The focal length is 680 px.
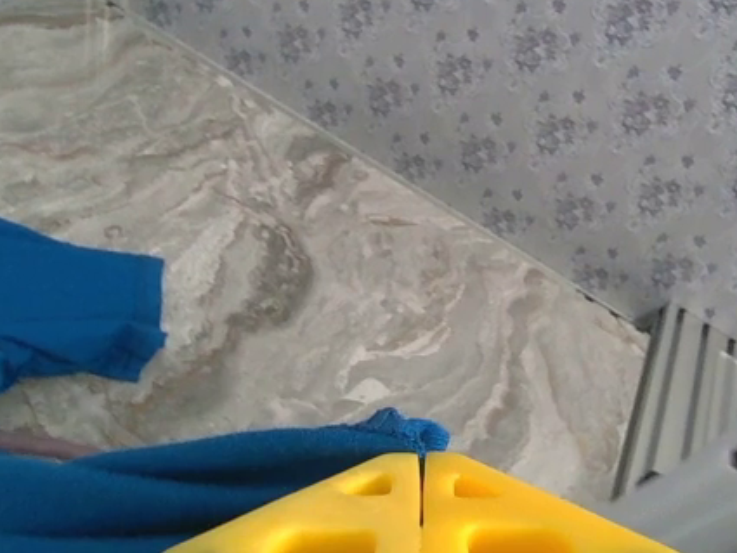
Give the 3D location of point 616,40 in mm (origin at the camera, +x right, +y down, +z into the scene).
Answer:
(215, -204, 565)

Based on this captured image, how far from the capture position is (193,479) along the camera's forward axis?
0.415 feet

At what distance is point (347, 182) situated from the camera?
2.161ft

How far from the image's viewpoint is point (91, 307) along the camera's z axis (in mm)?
475

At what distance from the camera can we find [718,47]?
0.530 m

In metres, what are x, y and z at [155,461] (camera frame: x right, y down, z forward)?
(-0.038, 0.033, 0.127)

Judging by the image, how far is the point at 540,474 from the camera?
51.7 centimetres

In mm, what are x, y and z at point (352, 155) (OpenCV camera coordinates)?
(-15, -123, 685)

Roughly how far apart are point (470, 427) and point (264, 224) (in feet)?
0.793

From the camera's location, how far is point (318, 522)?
2.87 inches

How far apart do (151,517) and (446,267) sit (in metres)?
0.515

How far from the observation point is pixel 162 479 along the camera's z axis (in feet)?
0.416

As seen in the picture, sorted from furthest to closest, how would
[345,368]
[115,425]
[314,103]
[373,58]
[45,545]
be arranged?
[314,103] > [373,58] > [345,368] > [115,425] > [45,545]

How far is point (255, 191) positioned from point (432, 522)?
56.3 cm

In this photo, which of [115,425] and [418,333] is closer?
[115,425]

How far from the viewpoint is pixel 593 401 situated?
1.895 feet

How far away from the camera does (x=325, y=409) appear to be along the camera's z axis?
1.636 ft

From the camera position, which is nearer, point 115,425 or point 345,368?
point 115,425

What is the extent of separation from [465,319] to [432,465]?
1.683 ft

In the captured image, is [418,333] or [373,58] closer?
[418,333]

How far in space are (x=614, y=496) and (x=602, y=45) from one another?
0.376 m

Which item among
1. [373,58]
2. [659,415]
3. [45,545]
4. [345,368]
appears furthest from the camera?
[373,58]

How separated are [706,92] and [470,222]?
0.277m
